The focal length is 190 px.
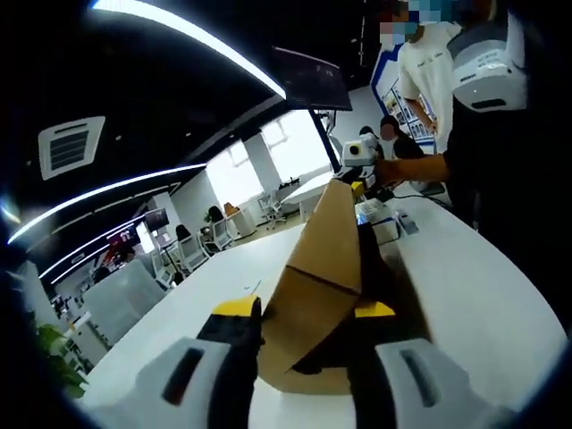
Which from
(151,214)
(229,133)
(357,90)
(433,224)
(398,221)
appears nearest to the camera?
(433,224)

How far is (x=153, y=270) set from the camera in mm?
1873

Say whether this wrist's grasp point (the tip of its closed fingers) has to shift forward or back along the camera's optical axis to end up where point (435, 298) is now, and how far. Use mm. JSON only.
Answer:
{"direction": "forward", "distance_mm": 85}

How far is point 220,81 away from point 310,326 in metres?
3.416

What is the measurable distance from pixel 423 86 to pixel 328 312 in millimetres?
959

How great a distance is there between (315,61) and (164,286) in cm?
281.2

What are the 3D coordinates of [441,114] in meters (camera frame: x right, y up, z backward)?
(0.591, 0.423, -0.535)

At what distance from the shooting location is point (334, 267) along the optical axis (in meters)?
0.103

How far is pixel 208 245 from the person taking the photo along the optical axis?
3038mm

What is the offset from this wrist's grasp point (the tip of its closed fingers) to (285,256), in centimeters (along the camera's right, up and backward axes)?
(-4.6, -9.0, -50.9)

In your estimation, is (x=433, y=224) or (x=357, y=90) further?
(x=357, y=90)

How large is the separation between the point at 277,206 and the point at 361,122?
285.2 centimetres

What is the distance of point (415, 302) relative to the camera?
227mm

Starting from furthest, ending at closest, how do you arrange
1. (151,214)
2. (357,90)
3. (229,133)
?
(229,133)
(357,90)
(151,214)

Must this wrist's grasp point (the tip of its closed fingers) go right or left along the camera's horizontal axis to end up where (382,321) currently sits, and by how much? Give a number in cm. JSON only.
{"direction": "right", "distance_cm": 4.2}

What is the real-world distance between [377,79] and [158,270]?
16.689 ft

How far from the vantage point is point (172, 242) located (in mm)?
2710

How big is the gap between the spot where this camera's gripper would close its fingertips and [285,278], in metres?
0.036

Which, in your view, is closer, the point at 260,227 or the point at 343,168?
the point at 343,168

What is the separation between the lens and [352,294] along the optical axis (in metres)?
0.087

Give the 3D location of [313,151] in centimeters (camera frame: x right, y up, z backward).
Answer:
(32.6, 156.9, -439.8)

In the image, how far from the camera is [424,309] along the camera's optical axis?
205 mm

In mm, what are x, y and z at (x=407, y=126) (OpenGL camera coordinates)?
(1892, 1578, -2657)

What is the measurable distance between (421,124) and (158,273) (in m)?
4.246

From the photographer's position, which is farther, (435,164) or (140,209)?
(140,209)

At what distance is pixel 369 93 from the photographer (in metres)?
3.456

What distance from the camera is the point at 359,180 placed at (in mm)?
373
